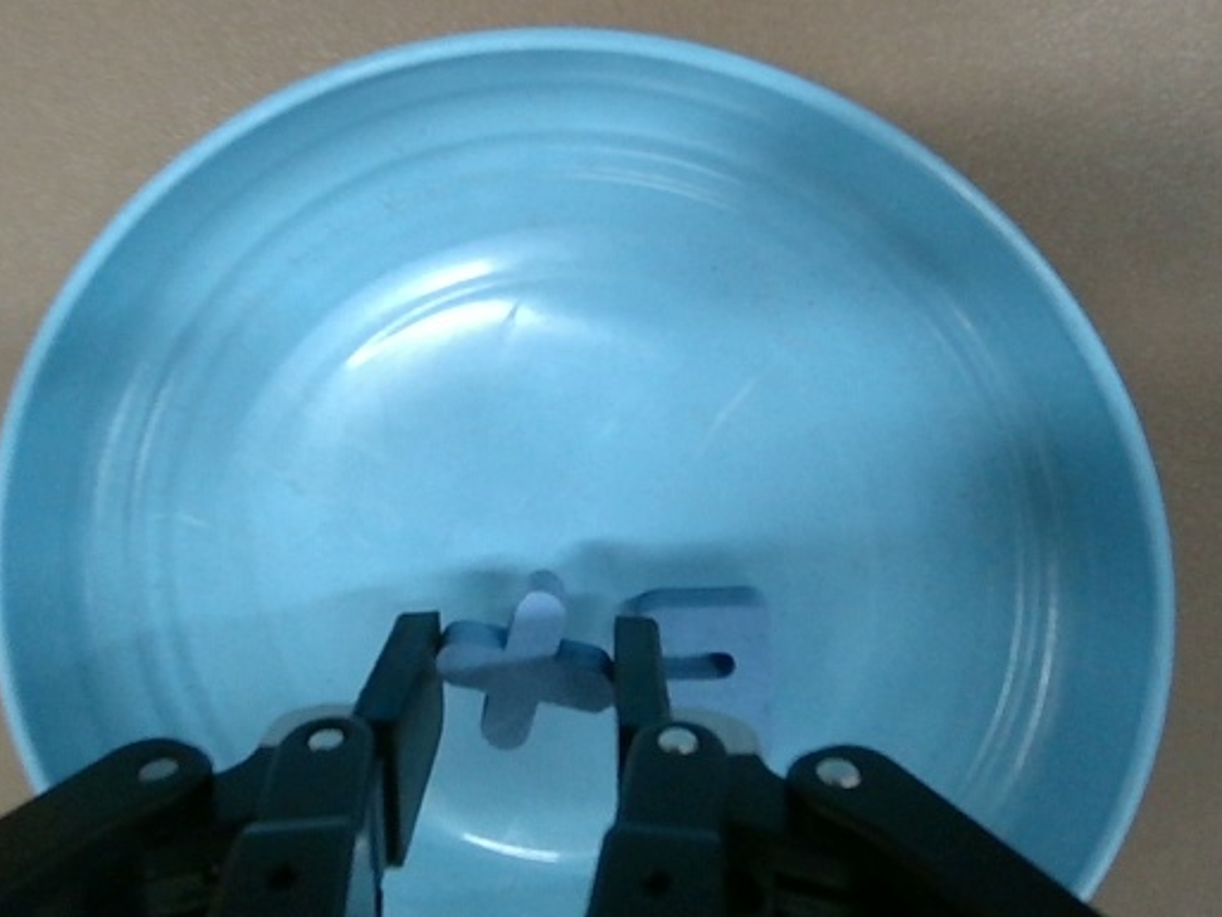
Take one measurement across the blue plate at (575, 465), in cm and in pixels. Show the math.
Real size ≈ 18.5 cm
Edges: (20, 378), (1162, 498)
Size in pixels = √((1162 - 20)² + (498 - 378)²) = 1148 px
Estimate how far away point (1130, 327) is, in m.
0.165
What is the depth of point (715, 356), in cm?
16.8
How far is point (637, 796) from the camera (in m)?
0.103
